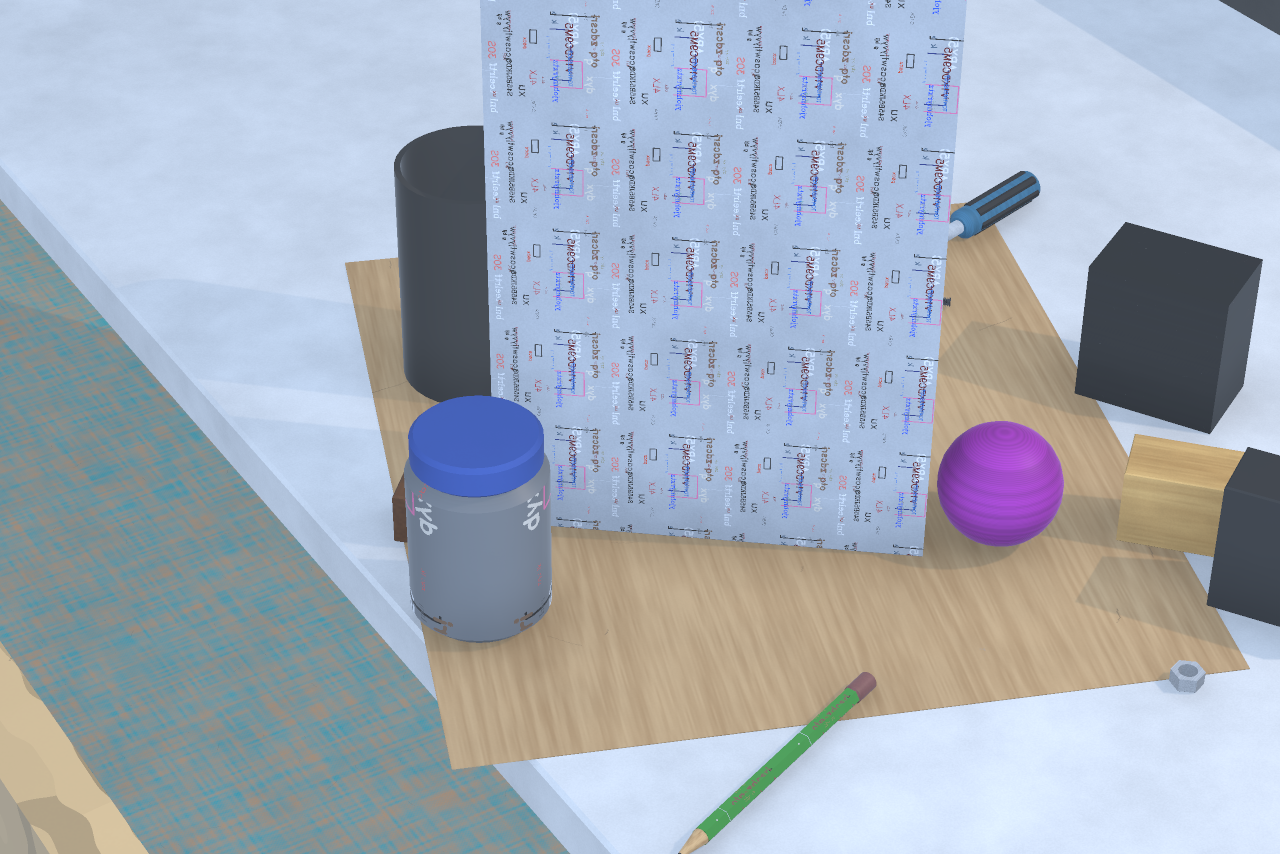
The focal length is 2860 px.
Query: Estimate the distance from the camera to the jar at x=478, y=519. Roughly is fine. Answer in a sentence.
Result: I'd estimate 119 centimeters.
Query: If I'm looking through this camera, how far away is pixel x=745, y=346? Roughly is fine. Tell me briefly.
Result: Roughly 124 centimeters.
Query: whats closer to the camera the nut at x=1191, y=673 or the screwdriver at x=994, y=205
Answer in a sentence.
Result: It looks like the nut is nearer.
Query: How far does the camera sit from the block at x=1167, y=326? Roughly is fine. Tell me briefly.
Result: Depth: 135 centimeters.
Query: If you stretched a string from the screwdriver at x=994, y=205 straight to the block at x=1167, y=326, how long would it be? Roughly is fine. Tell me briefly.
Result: approx 19 centimeters
